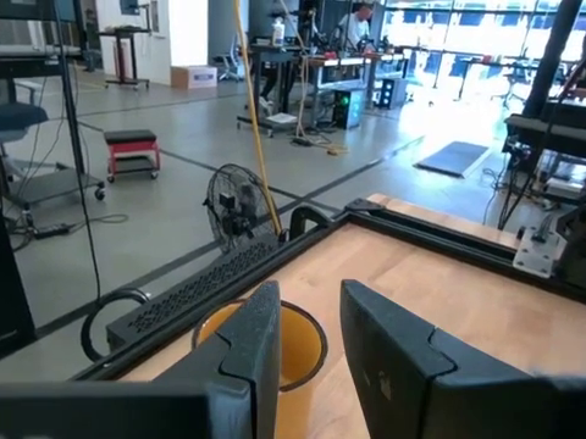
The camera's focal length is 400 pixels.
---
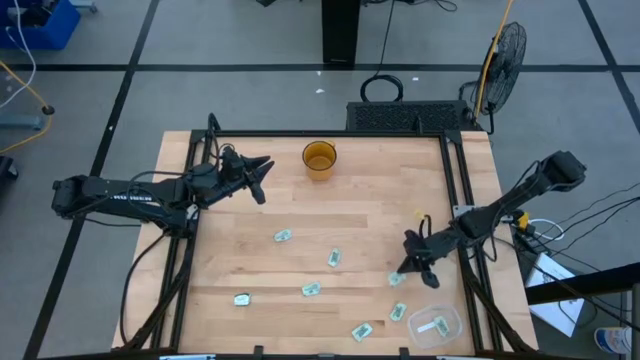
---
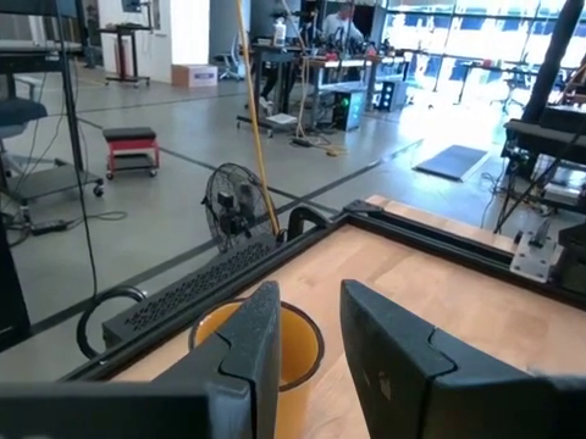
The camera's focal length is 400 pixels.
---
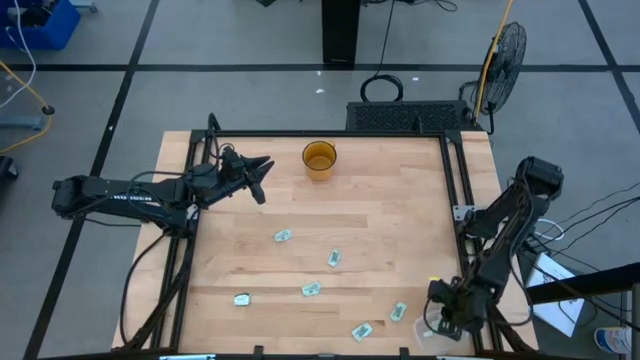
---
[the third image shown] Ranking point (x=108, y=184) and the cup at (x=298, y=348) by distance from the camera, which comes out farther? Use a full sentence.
Ranking point (x=108, y=184) and the cup at (x=298, y=348) by depth, the farther comes out as point (x=108, y=184).
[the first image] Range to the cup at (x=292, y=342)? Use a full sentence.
The estimated depth of the cup at (x=292, y=342) from the camera is 0.38 m.
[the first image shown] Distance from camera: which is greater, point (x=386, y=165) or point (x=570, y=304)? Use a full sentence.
Of point (x=386, y=165) and point (x=570, y=304), the one farther from the camera is point (x=386, y=165).
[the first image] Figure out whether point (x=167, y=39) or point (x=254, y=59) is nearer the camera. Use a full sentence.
From the camera's viewpoint, the closer of point (x=254, y=59) and point (x=167, y=39) is point (x=254, y=59).
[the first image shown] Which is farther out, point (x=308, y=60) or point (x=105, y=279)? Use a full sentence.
As for point (x=308, y=60) and point (x=105, y=279), the farther away is point (x=308, y=60).
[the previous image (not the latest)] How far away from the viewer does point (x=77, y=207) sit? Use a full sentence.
From the look of it, point (x=77, y=207) is 2.62 m from the camera.
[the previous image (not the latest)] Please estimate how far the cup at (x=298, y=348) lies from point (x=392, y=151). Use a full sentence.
The distance from the cup at (x=298, y=348) to point (x=392, y=151) is 4.37 m.
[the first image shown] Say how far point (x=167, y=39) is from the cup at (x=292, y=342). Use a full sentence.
The cup at (x=292, y=342) lies at a distance from point (x=167, y=39) of about 6.68 m.
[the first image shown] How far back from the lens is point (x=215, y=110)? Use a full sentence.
Relative to the camera, point (x=215, y=110) sits at a depth of 5.57 m.
